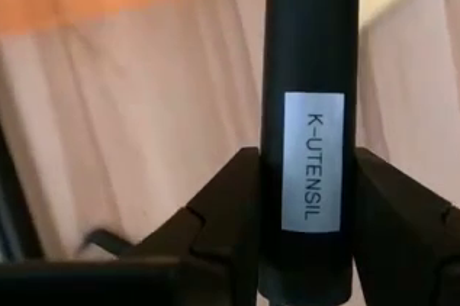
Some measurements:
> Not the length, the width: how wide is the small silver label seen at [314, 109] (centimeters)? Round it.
1 centimeter
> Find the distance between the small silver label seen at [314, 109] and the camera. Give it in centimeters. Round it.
10 centimeters
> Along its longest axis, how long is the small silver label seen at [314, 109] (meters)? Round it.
0.03 meters
